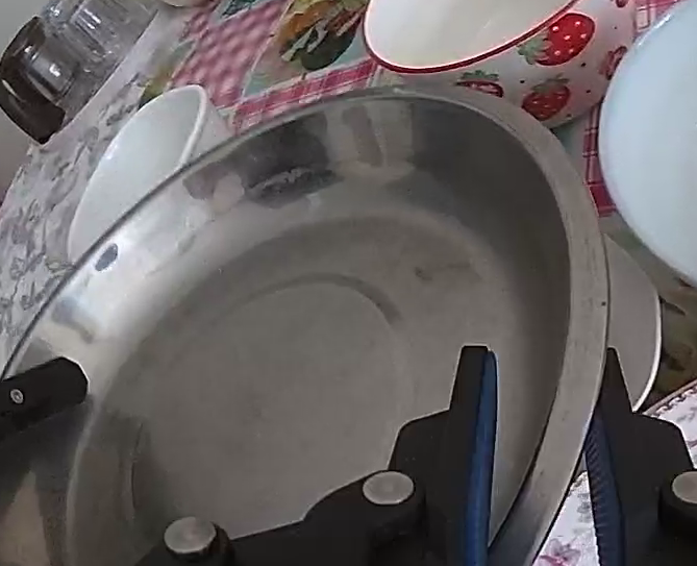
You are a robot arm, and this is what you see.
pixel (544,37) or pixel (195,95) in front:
pixel (544,37)
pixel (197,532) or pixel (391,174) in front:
pixel (197,532)
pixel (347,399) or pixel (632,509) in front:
pixel (632,509)
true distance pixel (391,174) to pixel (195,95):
17.6cm
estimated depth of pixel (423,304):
16.5cm
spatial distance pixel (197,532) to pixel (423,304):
9.9cm
